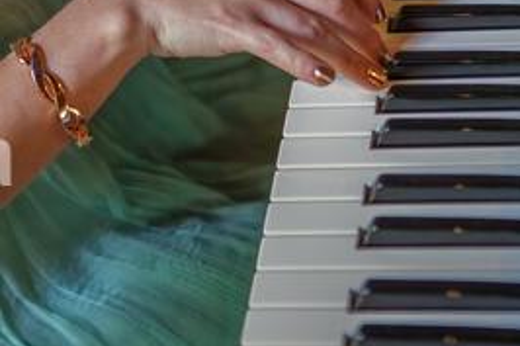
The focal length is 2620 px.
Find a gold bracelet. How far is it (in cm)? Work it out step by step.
Pixel: (53, 90)
Edge pixels: (20, 40), (86, 143)
Apparent size = √((86 − 20)² + (143 − 40)²) = 122 px
Actual size ≈ 6.4 cm
Depth = focal length × actual size ÷ apparent size = 2620 × 6.4 ÷ 122 = 137.4 cm
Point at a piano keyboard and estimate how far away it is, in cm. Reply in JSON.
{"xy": [454, 6], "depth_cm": 140.9}
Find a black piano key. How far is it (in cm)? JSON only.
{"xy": [442, 341], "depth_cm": 123.9}
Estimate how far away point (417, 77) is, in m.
1.364
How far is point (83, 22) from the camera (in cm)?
136.6
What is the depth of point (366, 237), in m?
1.285
